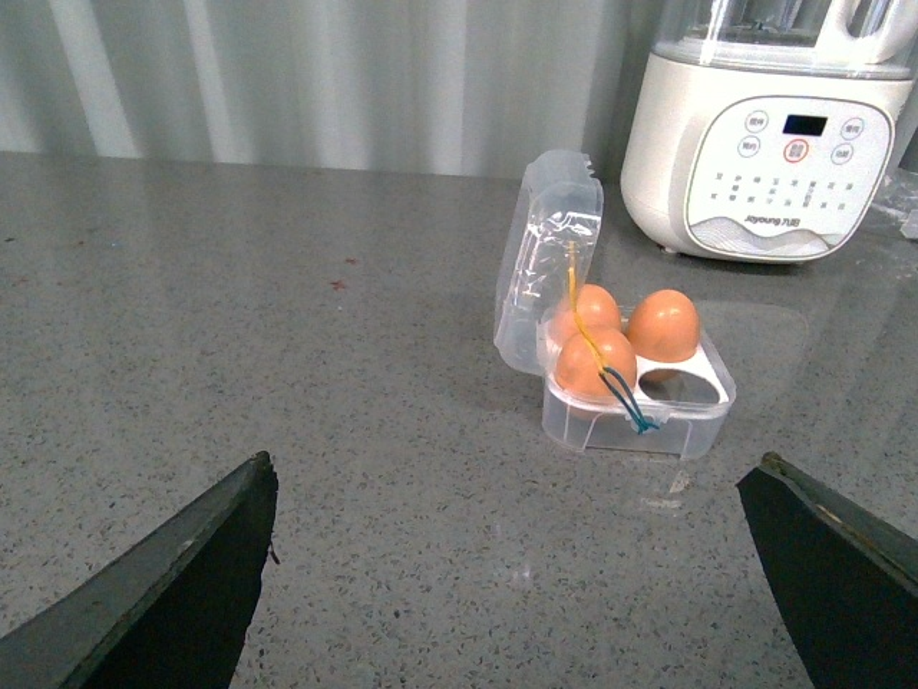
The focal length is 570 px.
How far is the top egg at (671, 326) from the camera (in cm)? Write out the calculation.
Real span ≈ 4.1 cm
Opposite edges: (627, 326), (700, 326)
Span in pixels = 700 − 627 = 73 px
Depth = focal length × real span ÷ span in pixels = 570 × 4.1 ÷ 73 = 32.0 cm
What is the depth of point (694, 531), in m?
0.266
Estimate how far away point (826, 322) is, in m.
0.452
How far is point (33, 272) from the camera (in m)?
0.460
